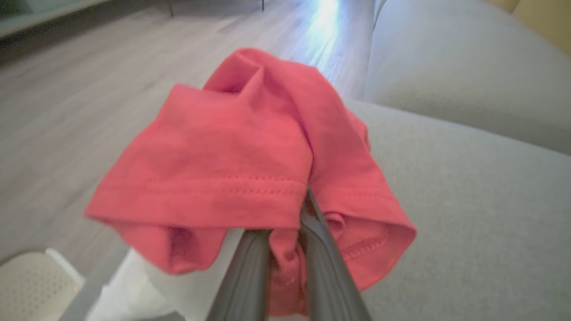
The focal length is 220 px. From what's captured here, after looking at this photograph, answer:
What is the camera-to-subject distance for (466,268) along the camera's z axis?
0.149 meters

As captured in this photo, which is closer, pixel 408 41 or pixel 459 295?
pixel 459 295

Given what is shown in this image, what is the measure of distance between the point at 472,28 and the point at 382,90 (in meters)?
0.370

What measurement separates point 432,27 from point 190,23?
1575 mm

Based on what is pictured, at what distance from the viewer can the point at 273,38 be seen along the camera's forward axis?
1414 mm

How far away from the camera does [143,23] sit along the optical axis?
4.910 feet

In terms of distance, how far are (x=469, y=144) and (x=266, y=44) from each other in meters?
1.366

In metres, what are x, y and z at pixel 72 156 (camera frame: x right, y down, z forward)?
(-0.717, -0.046, 0.703)

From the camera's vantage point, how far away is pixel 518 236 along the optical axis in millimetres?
164

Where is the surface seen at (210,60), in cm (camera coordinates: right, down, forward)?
(-41.0, -59.5, 117.0)

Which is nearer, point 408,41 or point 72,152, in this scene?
point 408,41

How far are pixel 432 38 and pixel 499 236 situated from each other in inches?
22.17

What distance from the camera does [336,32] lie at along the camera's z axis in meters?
1.564

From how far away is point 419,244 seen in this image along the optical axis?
16.1 cm

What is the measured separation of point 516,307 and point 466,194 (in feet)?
0.303

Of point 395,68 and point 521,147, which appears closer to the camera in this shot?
point 521,147

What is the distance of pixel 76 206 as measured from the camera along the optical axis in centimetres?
59.0

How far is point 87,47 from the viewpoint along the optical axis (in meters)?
1.231

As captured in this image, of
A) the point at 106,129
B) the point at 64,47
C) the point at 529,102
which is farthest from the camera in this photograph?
the point at 64,47

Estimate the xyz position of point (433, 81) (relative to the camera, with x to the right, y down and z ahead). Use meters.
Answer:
(0.288, -0.174, 0.418)

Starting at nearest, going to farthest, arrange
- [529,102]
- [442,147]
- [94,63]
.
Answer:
1. [442,147]
2. [529,102]
3. [94,63]

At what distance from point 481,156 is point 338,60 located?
1216 mm

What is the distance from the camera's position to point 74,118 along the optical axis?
0.825 m
